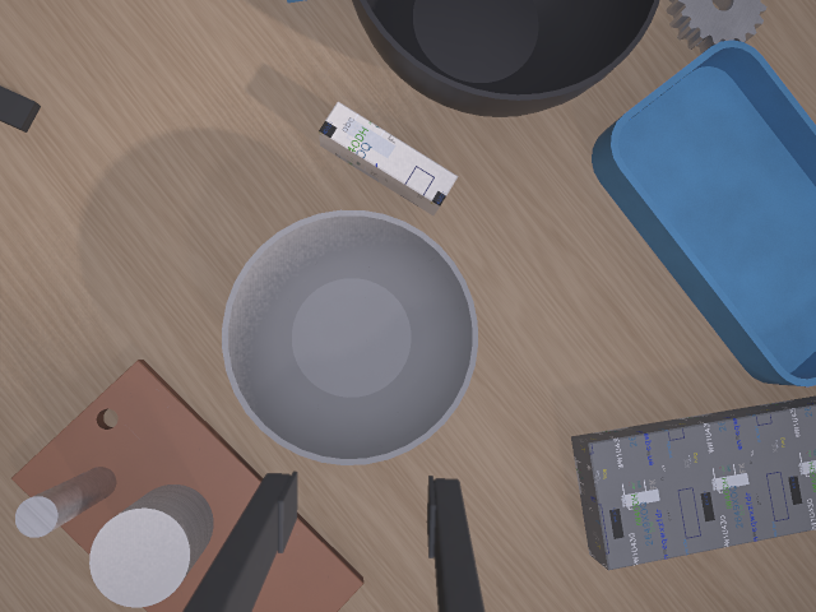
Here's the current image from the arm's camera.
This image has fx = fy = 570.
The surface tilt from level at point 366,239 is 60 deg.
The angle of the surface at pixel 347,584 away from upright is 90 deg.
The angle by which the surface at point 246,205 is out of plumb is 90 deg.
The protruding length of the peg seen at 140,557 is 1.9 in.
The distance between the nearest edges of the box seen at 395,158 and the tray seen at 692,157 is 3.6 in.
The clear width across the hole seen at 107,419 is 0.4 in.
